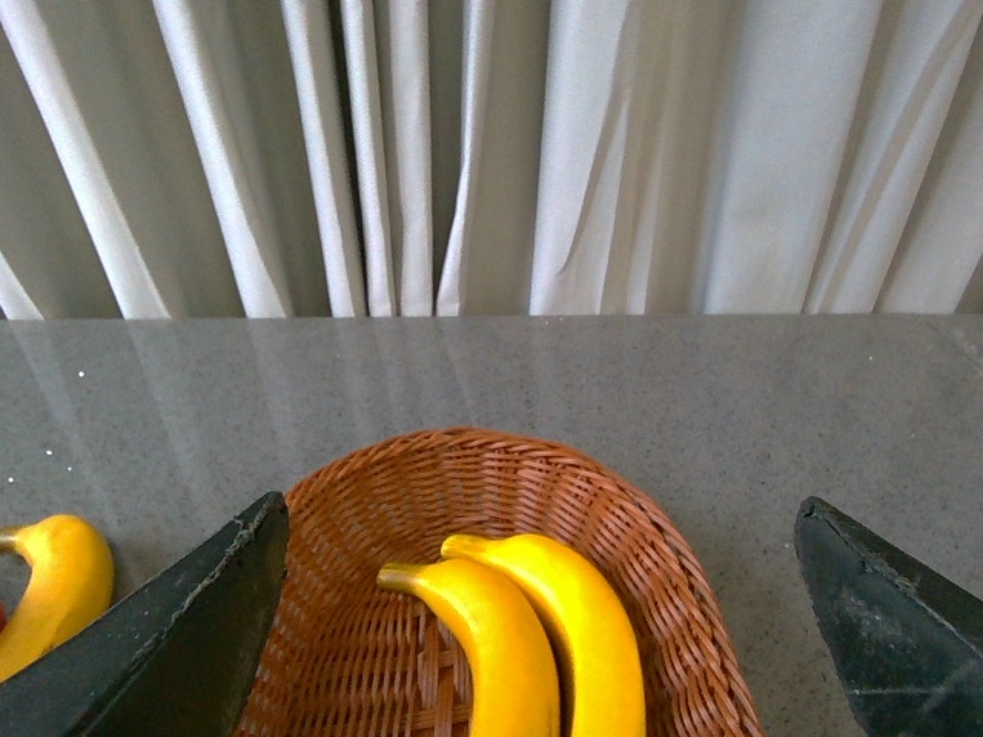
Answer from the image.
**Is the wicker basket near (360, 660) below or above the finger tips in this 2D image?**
Below.

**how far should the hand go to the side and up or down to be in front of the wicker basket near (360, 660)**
Left 2.9 inches, down 8.2 inches.

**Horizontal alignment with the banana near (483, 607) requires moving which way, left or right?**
Left.

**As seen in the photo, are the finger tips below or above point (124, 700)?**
Above.

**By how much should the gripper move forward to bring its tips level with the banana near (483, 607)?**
4.6 inches.

